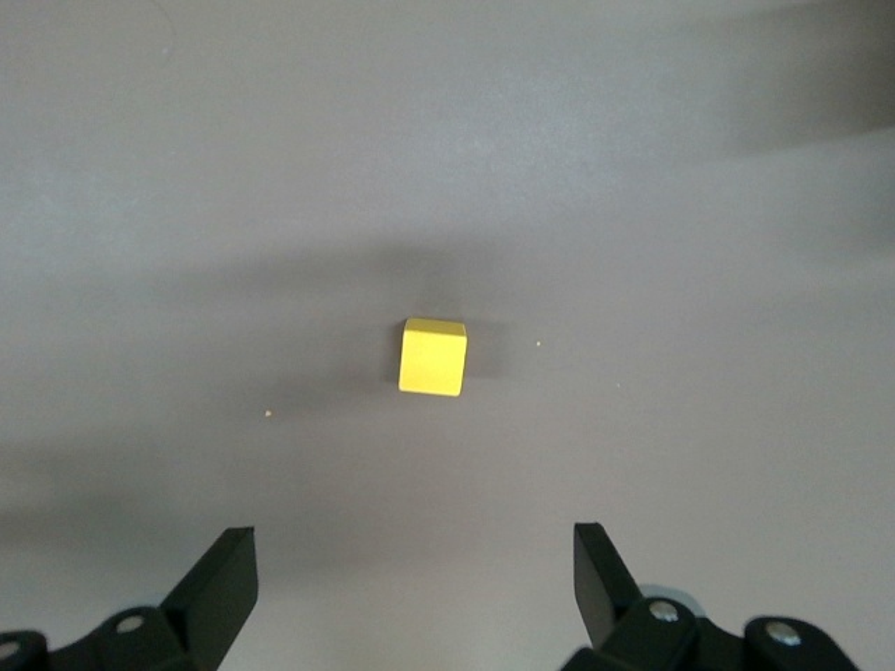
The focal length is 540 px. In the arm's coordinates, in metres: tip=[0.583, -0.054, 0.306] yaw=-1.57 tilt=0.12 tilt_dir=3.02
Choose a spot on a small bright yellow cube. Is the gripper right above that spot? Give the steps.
Small bright yellow cube: at (434, 350)
Where the gripper would land: (437, 337)
Error right in the image ≈ -0.003 m
Error up in the image ≈ -0.011 m
Image right, in the arm's axes = (cos(yaw), sin(yaw)) = (cos(-1.57), sin(-1.57)) = (0.001, -1.000)
Image up, in the arm's axes = (-sin(yaw), cos(yaw)) = (1.000, 0.001)
Move = error right × image right + error up × image up = -0.003 × (0.001, -1.000) + (-0.011) × (1.000, 0.001) = (-0.011, 0.003) m
New position = tip + move = (0.583, -0.054) + (-0.011, 0.003) = (0.572, -0.051) m
Length of the move = √((-0.011)² + 0.003²) = 0.011 m
Lined up (within 0.02 m)? 0.011 < 0.02, so yes
